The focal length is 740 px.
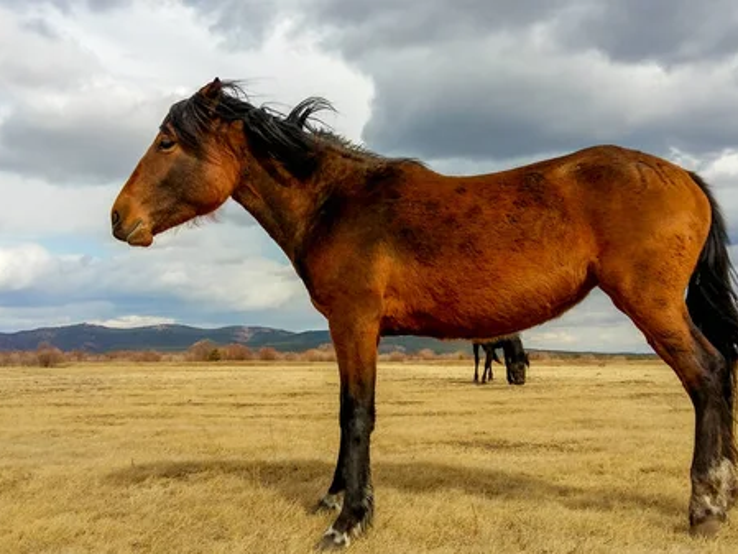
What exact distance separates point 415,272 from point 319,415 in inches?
420

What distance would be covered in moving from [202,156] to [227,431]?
294 inches

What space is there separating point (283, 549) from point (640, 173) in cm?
420

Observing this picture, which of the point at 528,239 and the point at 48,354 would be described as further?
the point at 48,354

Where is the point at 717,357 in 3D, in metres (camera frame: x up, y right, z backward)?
(-0.67, 2.88, -6.13)

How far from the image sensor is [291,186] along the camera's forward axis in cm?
711

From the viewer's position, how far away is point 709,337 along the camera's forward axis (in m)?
6.91

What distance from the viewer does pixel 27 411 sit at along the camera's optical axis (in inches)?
687

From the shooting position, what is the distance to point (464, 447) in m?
11.1

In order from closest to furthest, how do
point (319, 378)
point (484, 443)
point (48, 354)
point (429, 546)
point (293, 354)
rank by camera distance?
point (429, 546)
point (484, 443)
point (319, 378)
point (48, 354)
point (293, 354)

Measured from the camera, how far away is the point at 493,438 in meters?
12.2

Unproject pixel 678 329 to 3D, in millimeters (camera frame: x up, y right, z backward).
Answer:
(-427, 2513, -6029)

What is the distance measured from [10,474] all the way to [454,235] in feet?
19.8

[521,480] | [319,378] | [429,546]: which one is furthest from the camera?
[319,378]

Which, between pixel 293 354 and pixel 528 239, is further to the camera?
pixel 293 354

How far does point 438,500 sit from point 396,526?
934mm

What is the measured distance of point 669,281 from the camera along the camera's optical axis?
599 centimetres

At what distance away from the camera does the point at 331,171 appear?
23.4 feet

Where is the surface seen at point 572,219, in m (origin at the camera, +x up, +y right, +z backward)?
(0.48, 1.70, -6.17)

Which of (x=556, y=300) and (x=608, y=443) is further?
(x=608, y=443)

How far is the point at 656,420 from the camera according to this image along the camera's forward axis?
583 inches

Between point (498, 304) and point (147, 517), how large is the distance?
11.9ft

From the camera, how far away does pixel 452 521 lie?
20.8 feet
